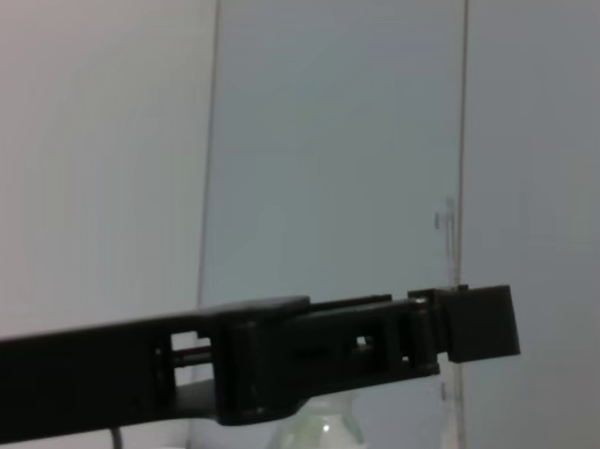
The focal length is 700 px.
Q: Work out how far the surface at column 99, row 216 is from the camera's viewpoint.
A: The camera is 76.1 centimeters from the surface at column 99, row 216.
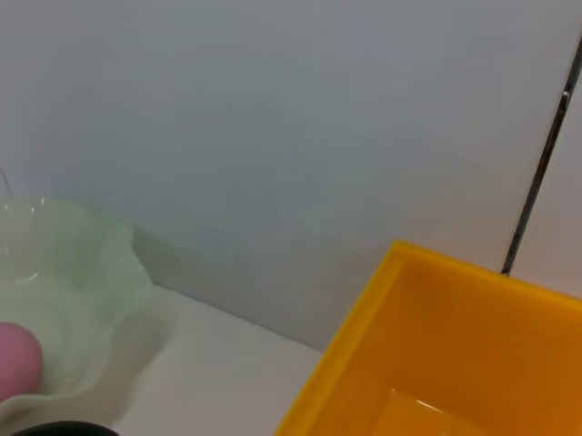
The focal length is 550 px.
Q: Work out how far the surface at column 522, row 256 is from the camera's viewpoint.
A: The camera is 28.9 centimeters from the surface at column 522, row 256.
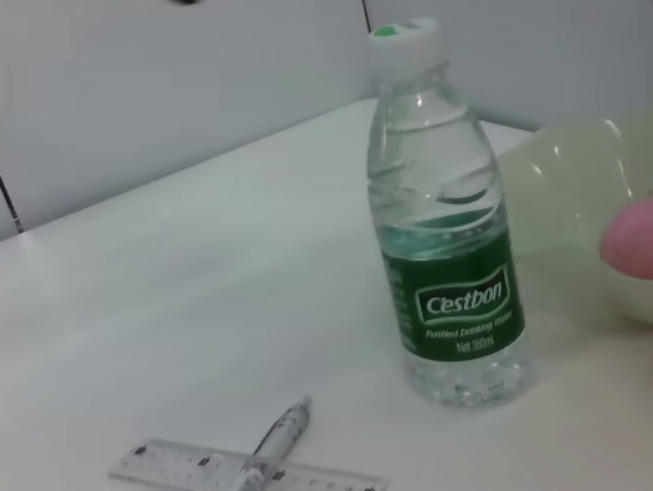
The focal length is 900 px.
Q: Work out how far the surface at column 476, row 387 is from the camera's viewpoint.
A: The camera is 41.7 centimeters from the surface at column 476, row 387.
